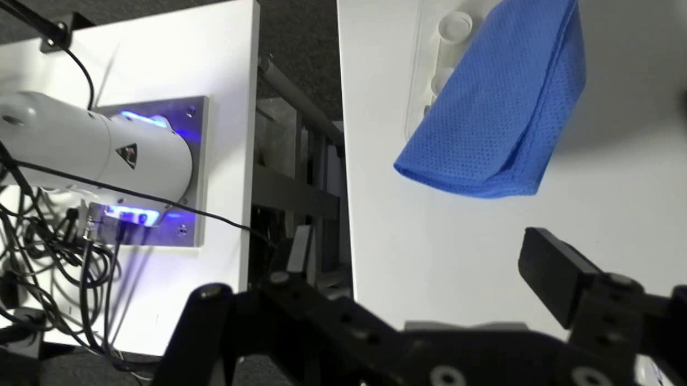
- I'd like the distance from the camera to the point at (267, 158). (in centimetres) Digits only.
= 101.4
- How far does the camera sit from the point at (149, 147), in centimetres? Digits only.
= 56.3
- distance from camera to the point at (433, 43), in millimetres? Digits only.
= 395
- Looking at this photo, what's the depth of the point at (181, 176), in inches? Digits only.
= 23.9
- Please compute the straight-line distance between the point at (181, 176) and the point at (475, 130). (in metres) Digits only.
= 0.466
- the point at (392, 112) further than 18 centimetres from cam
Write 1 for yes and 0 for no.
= 1
